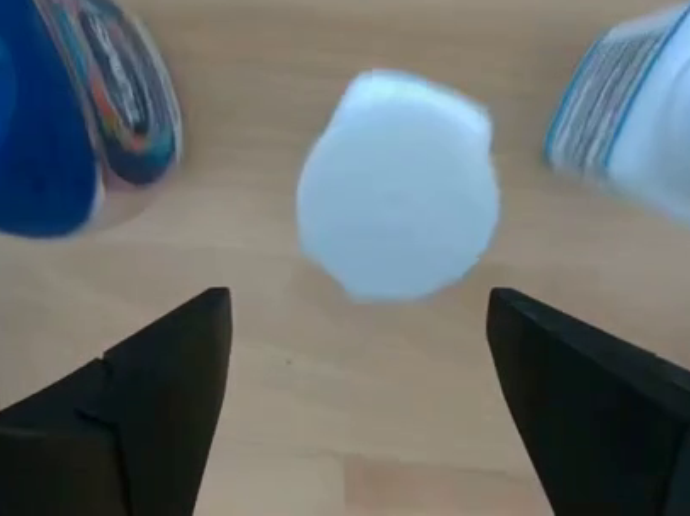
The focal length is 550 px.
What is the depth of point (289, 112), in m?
0.19
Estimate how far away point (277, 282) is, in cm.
20.1
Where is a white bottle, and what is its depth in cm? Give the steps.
Location: (398, 187)
Opposite edges: (298, 185), (497, 185)
Apparent span = 497 − 298 = 199 px
Real span ≈ 3.9 cm
Depth = focal length × real span ÷ apparent span = 550 × 3.9 ÷ 199 = 10.8 cm
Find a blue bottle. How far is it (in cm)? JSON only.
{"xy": [2, 72], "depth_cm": 10.9}
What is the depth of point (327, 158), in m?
0.11
